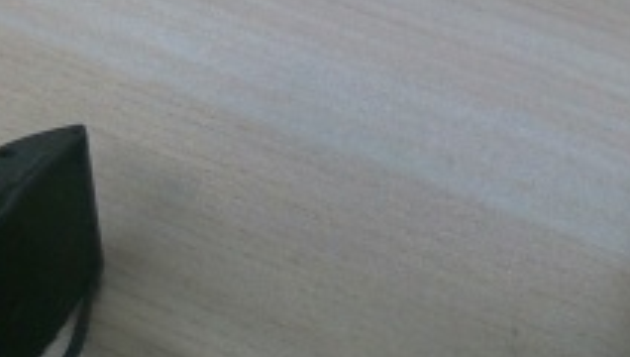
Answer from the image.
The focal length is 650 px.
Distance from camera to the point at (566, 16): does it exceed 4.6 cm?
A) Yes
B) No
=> A
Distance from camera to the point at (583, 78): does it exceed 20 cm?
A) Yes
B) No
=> B
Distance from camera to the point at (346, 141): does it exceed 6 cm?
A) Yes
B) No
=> A
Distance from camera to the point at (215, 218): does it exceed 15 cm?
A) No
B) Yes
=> A
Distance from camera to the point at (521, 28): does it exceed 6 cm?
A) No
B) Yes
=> B
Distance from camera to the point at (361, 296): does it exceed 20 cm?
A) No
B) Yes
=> A
